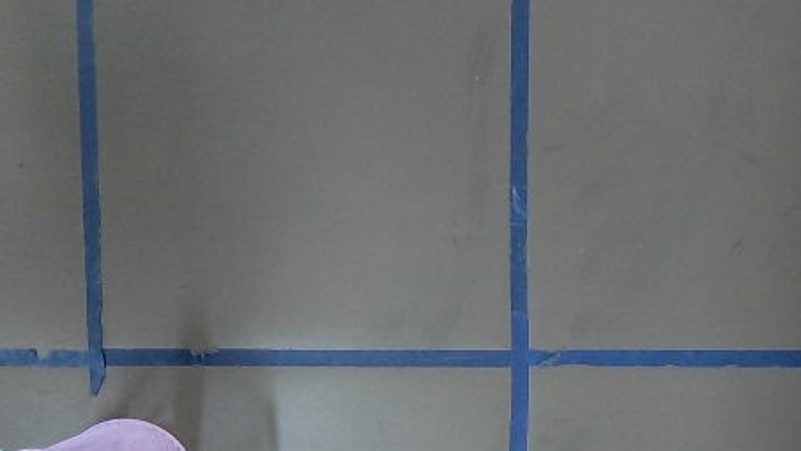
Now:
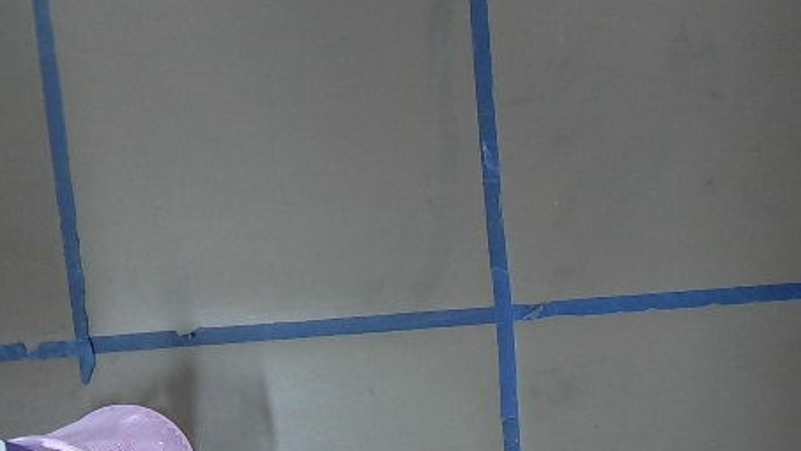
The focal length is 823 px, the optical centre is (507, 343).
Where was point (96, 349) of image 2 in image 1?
[108, 361]
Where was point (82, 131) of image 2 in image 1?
[114, 144]
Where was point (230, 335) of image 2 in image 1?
[244, 358]
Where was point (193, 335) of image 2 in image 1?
[207, 355]
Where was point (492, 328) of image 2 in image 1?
[507, 371]
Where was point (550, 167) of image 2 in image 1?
[579, 215]
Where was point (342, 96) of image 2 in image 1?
[376, 129]
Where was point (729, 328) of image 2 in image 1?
[746, 390]
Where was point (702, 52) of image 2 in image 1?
[740, 113]
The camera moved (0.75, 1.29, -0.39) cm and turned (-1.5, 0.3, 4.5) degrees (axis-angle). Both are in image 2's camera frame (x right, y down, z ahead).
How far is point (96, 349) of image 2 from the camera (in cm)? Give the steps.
In image 1: (108, 361)
Lens distortion: small
Without the rotation = (108, 361) rotated by (1.5, -0.3, -4.5) degrees = (105, 371)
Shift in y = 371 - 349 = 22 px
Pixels from centre = 371 - 343 = 28 px
Depth = (focal length * move down - pixels from centre * move ahead) / shift = (823 * 1.29 - 28 * (-0.39)) / 22 = (1061.67 - (-10.92)) / 22 = 1072.59 / 22 = 48.8 cm
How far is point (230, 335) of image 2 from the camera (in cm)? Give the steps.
In image 1: (244, 358)
Lens distortion: small
Without the rotation = (244, 358) rotated by (1.5, -0.3, -4.5) degrees = (241, 357)
Shift in y = 357 - 335 = 22 px
Pixels from centre = 357 - 343 = 14 px
Depth = (focal length * move down - pixels from centre * move ahead) / shift = (823 * 1.29 - 14 * (-0.39)) / 22 = (1061.67 - (-5.46)) / 22 = 1067.13 / 22 = 48.5 cm
